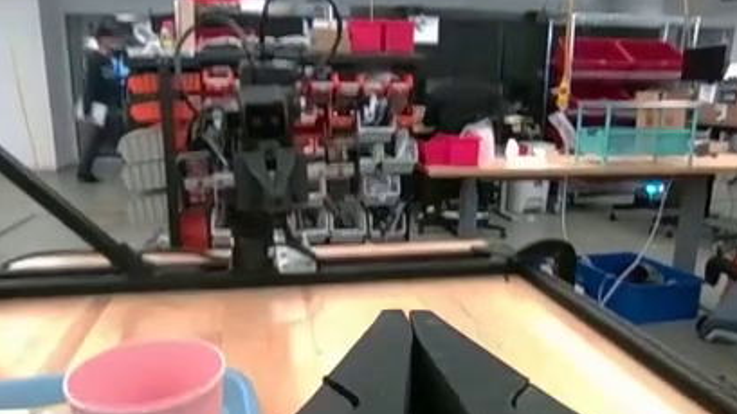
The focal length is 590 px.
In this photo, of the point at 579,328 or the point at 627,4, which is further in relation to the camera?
the point at 627,4

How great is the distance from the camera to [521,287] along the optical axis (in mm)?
752

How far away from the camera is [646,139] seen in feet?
8.494

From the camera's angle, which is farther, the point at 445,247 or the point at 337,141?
the point at 337,141

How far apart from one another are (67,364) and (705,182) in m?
3.057

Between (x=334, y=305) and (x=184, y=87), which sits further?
(x=184, y=87)

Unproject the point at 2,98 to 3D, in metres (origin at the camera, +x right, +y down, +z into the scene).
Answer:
(-3.066, -0.913, 4.780)

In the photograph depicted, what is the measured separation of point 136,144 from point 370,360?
2589 mm

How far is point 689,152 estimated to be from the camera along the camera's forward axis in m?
2.626

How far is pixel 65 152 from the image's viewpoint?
194.30 inches

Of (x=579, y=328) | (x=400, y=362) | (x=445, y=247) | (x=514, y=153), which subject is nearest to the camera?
(x=400, y=362)

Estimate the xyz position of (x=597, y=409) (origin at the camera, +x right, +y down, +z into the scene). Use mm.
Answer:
(181, 161, 459)

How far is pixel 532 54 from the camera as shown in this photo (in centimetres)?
411.4

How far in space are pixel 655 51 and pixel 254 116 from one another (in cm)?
405.5

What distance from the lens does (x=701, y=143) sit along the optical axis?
110.70 inches

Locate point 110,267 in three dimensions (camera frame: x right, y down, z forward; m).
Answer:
(-0.332, 0.078, 0.734)

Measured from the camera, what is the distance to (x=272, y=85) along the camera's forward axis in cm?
63.4

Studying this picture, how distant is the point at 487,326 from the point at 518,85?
3.710m

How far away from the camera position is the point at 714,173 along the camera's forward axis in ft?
8.315

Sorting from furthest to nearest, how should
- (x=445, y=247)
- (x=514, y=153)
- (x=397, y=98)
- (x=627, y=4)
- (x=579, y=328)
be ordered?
(x=627, y=4) → (x=514, y=153) → (x=397, y=98) → (x=445, y=247) → (x=579, y=328)

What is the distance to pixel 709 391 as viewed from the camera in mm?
464

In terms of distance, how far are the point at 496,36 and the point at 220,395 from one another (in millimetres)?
4075

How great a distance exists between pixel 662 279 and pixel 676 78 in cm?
179.9
